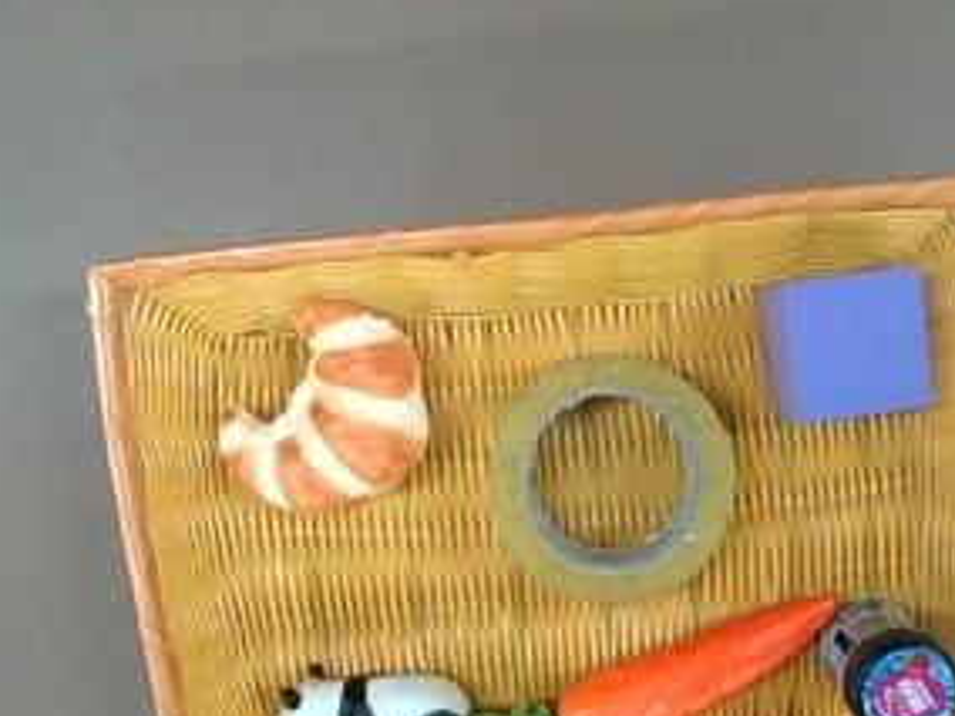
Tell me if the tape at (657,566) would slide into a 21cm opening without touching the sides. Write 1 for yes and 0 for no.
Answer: 1
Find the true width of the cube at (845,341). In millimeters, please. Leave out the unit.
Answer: 69
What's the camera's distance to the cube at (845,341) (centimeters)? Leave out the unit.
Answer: 56.0
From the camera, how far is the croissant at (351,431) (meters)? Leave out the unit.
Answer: 0.577
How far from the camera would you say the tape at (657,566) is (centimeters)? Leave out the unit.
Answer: 58.4
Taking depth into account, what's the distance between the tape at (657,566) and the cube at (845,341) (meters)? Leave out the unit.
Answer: 0.129
